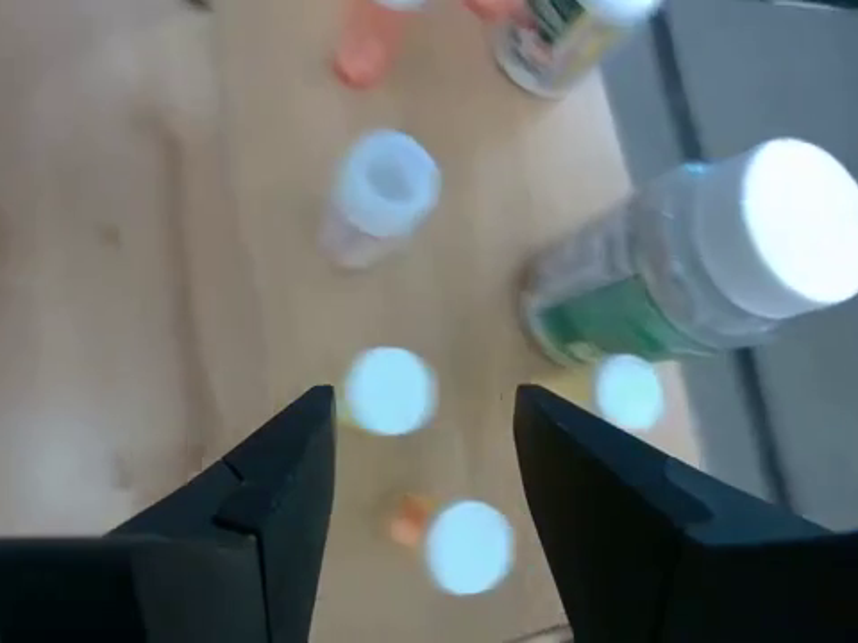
Input: Left or right of the gripper: the larger green-labelled bottle at pixel (692, 252)?
Output: Right
Input: As the gripper's camera sees it, which way, up or down, to aim at the larger green-labelled bottle at pixel (692, 252)?
Output: Up
Input: From the fingertips, how far forward (along the gripper axis) is the larger green-labelled bottle at pixel (692, 252)?
Output: 0.066 meters
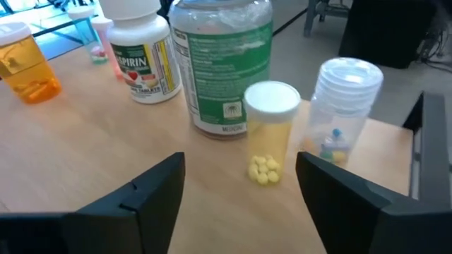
Input: Left or right of the gripper: the white aspirin bottle at pixel (143, 59)?
Output: Left
Input: As the gripper's camera sees it, which way, up or down, to aim at the large green-labelled bottle at pixel (222, 64)?
Output: Up
Input: From the fingertips, how far forward (along the gripper axis) is the small yellow bottle at pixel (270, 132)?
Output: 0.013 meters
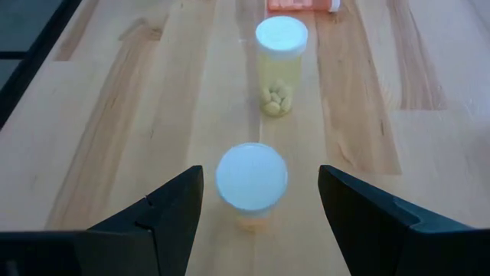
Input: As the gripper's camera sees it, which way, up or down, to aim at the yellow-pill bottle at pixel (281, 57)?
Output: Up
Input: From the fingertips, how far forward (along the gripper axis) is the yellow-pill bottle at pixel (281, 57)?
Output: 0.039 meters
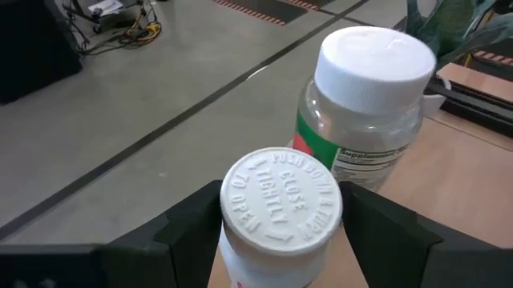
Input: As the gripper's camera sees it, which way, up or down, to aim at the green-labelled bottle at pixel (365, 104)?
Output: Up
Input: From the fingertips, how far forward (along the gripper axis) is the green-labelled bottle at pixel (365, 104)?
Output: 0.012 meters
